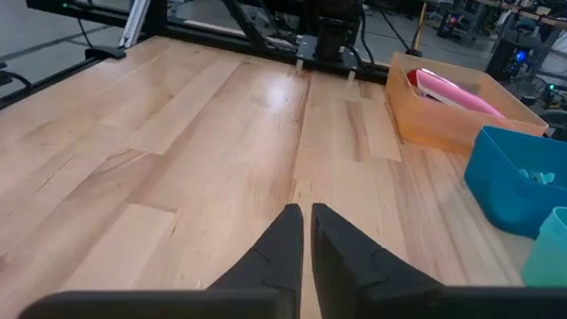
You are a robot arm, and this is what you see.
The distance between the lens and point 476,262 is 31.4 cm.
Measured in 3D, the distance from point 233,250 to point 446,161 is 33.6 cm.
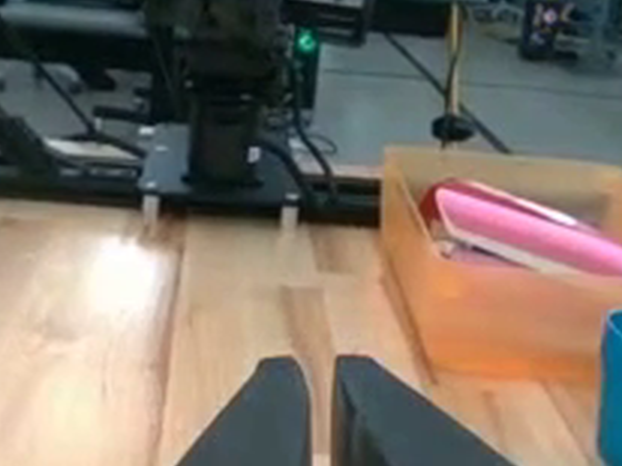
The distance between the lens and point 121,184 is 75.4 cm.
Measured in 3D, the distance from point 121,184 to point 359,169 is 24.0 cm.
